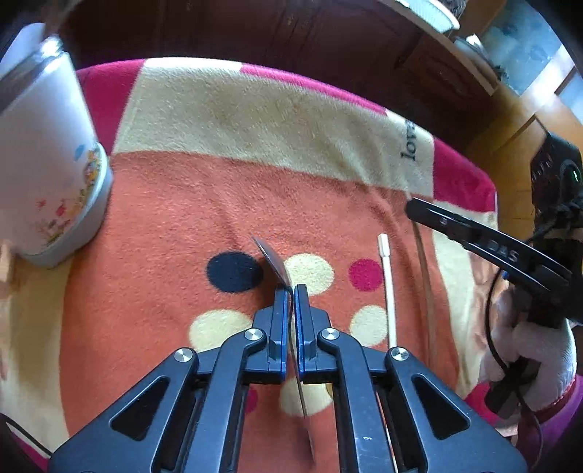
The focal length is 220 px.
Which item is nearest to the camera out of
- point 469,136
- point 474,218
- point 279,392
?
point 279,392

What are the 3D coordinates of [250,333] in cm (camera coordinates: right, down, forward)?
(-1.5, 3.7, 8.1)

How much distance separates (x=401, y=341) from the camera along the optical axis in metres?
0.16

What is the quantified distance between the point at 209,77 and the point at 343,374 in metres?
0.22

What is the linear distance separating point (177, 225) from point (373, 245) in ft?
0.51

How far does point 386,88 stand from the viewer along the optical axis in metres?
0.70

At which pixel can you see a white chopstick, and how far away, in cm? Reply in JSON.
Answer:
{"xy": [388, 287], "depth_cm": 17.0}

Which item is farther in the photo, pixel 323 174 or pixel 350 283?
pixel 323 174

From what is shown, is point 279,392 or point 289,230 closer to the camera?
point 279,392

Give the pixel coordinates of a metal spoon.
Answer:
(275, 260)

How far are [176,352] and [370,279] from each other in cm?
14.9

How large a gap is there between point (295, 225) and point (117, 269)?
0.13m

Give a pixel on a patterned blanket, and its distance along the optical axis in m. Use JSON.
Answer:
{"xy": [255, 120], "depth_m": 0.168}

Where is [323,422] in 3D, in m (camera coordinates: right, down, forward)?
(0.023, 0.123, 0.111)

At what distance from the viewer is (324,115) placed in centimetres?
18.3

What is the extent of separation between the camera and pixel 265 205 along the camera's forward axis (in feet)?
0.54

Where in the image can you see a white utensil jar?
(44, 164)

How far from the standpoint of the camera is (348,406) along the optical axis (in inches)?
1.87

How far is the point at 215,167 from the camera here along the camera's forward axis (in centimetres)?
16.0

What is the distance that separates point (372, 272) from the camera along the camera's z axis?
17.4 cm

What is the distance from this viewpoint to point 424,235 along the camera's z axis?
218mm
